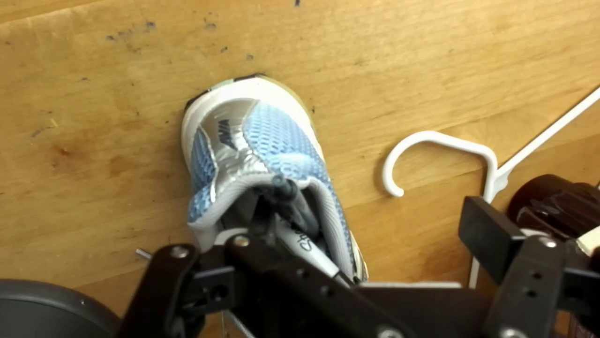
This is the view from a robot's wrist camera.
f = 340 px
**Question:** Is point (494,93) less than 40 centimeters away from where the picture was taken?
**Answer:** Yep.

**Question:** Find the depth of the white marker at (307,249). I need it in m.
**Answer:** About 0.175 meters.

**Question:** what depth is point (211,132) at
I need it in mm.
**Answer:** About 170 millimeters.

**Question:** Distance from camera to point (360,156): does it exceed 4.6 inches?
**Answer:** Yep.

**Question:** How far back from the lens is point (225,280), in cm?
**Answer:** About 11.3 centimeters.

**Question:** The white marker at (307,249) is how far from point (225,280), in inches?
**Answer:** About 2.7 inches.

